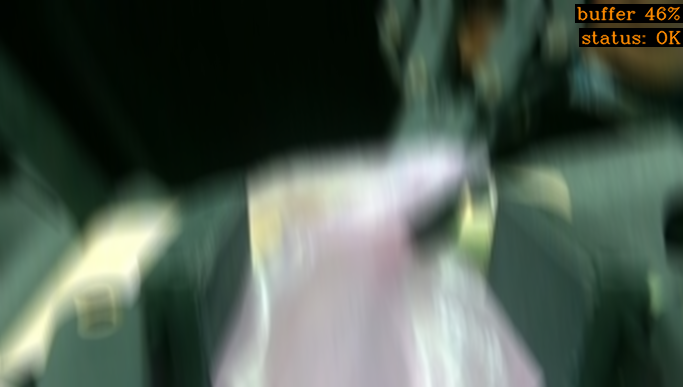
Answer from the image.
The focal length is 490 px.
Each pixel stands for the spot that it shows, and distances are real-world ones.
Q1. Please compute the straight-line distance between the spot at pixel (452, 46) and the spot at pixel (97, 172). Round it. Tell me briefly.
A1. 5 ft or so.

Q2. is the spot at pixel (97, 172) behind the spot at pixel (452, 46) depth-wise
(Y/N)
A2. Y

